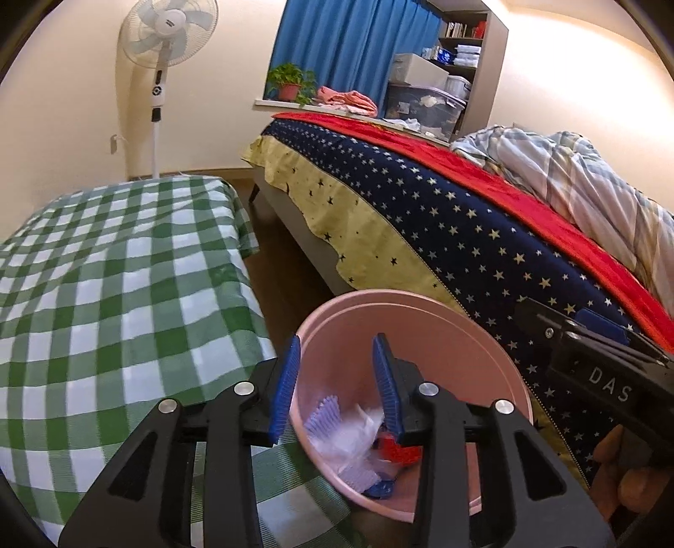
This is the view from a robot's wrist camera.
Input: depth check: point (194,203) vs point (318,176), which is farther
Tell me briefly.
Output: Point (318,176), by depth.
Input: depth check: point (322,467) vs point (462,71), which is farther
Tell me briefly.
Output: Point (462,71), by depth.
Input: depth check: point (511,381) vs point (324,451), which is farther
Tell me briefly.
Output: Point (324,451), by depth.
Input: how far is it point (318,176) to point (194,203)
(Unit: inches) Answer in a sentence.
Output: It comes to 11.9 inches.
Input: What distance is point (316,96) from the camera at? (Unit: inches) Tell me briefly.
Output: Roughly 64.1 inches.
